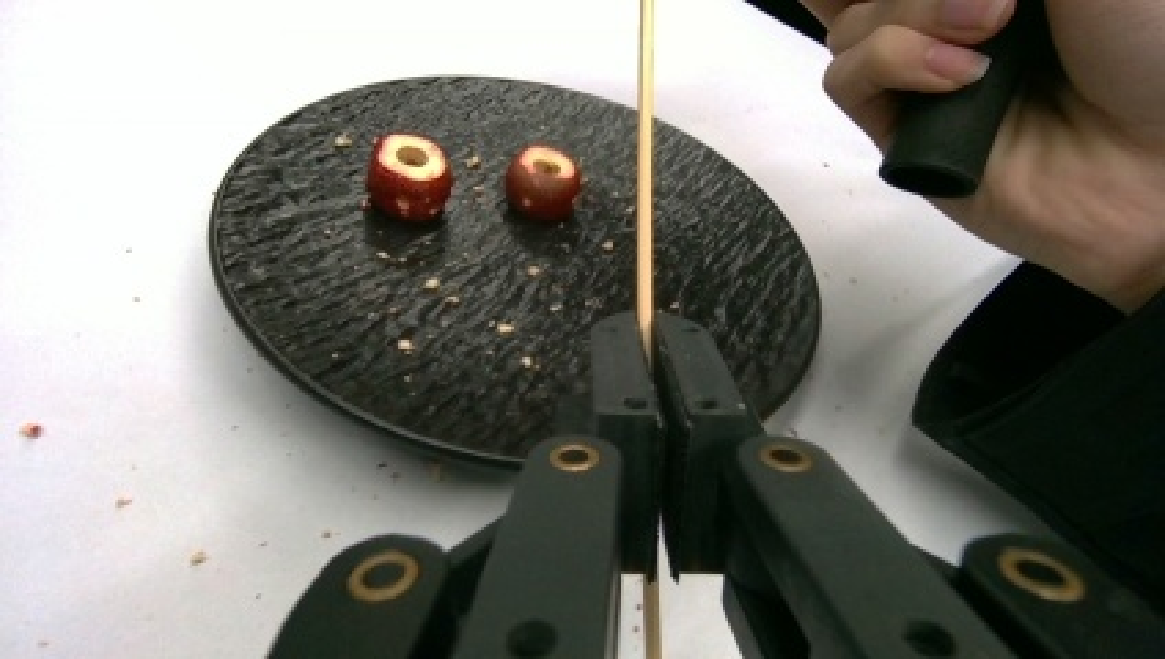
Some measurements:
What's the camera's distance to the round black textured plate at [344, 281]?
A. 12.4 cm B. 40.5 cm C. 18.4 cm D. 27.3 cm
C.
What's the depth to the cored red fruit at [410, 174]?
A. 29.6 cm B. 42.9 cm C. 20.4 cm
C.
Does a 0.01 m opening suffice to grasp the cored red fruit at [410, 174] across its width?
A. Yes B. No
B.
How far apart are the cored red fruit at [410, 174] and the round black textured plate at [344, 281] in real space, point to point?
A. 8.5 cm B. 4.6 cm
B.
